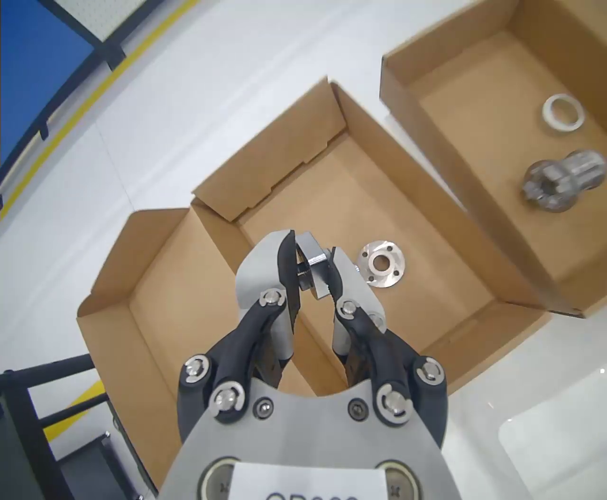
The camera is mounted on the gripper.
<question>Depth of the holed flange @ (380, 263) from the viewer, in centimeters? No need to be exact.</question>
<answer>27</answer>
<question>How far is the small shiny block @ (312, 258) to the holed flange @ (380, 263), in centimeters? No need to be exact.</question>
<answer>18</answer>
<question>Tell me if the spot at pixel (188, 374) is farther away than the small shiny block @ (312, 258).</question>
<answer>Nope</answer>
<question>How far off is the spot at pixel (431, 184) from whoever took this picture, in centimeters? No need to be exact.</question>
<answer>23</answer>
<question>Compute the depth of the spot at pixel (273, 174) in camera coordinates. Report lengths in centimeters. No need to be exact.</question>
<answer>29</answer>
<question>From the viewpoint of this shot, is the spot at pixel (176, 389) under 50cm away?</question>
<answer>Yep</answer>
